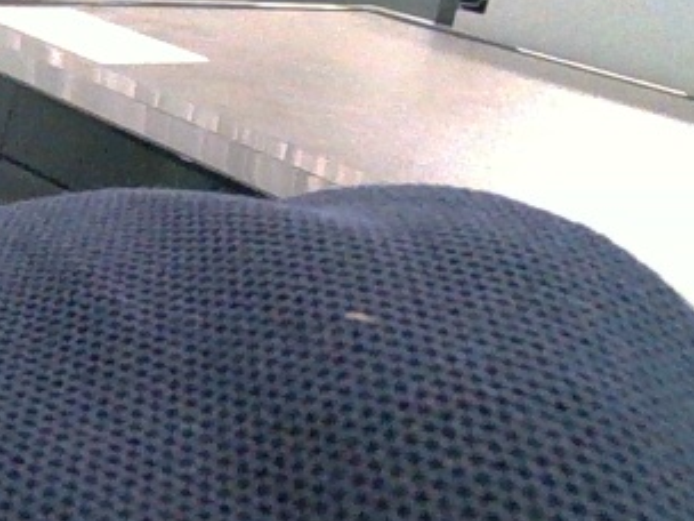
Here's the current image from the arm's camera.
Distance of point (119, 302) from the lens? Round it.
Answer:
approximately 7 cm
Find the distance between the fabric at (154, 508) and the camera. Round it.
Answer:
approximately 6 cm
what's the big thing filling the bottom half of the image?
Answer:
It's something soft and rounded covered in dark blue mesh-textured fabric.
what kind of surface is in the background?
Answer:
a light-coloured table or countertop
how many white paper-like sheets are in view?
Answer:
just one
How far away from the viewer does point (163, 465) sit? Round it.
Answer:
approximately 6 cm
